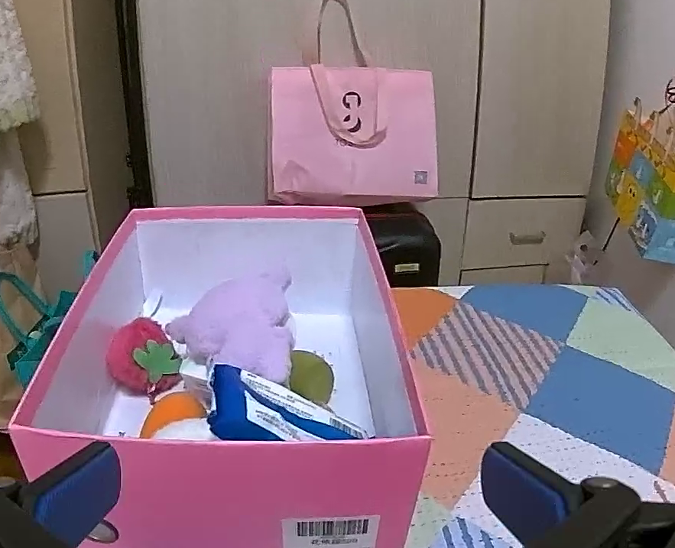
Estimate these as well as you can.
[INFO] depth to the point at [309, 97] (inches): 41.3
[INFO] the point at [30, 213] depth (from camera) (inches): 46.6
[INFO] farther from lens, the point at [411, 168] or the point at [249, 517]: point at [411, 168]
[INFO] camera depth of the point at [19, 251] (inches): 43.5
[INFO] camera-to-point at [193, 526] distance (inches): 10.6
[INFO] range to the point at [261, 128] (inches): 44.7
